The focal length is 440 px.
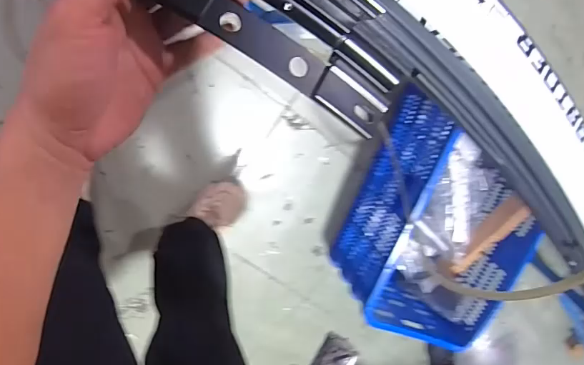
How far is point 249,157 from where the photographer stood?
3.804 feet

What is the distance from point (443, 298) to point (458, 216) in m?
0.245

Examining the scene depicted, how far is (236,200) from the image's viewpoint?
44.65 inches

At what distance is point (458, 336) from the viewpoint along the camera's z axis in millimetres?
1203

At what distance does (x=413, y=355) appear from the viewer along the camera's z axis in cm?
155.2

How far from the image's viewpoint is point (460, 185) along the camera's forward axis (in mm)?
1173

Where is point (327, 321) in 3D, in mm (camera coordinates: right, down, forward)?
(121, 420, 1321)

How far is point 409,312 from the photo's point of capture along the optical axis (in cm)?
112.5

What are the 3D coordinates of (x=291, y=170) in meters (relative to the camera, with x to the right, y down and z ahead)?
(0.000, -0.033, 1.194)

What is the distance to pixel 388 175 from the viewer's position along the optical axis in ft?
3.772

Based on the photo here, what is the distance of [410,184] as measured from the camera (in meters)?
1.014

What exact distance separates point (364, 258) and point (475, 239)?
0.408 meters

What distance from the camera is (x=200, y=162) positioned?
3.694 feet

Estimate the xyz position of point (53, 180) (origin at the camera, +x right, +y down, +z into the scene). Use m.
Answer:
(-0.127, -0.004, 0.213)

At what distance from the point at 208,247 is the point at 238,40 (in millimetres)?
791
